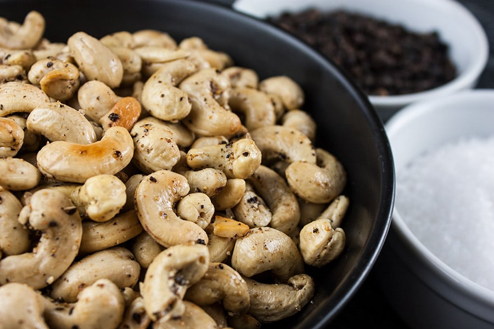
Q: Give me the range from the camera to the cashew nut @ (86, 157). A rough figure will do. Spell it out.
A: twenty-two centimetres
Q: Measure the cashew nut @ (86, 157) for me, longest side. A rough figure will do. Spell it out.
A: three centimetres
